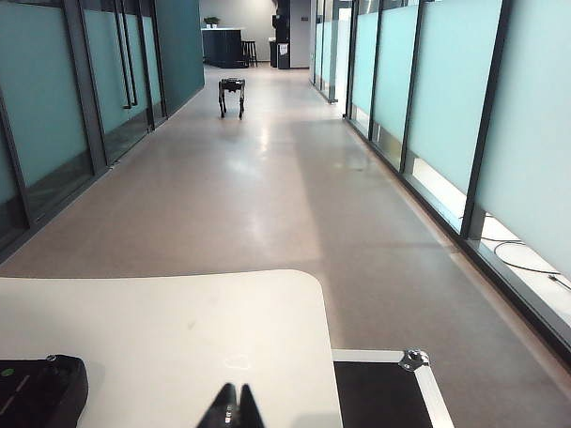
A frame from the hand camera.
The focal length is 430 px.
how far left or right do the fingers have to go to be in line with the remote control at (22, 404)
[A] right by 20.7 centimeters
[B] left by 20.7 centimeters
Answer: B
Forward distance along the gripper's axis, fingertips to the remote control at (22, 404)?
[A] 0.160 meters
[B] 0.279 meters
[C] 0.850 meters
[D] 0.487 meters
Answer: A
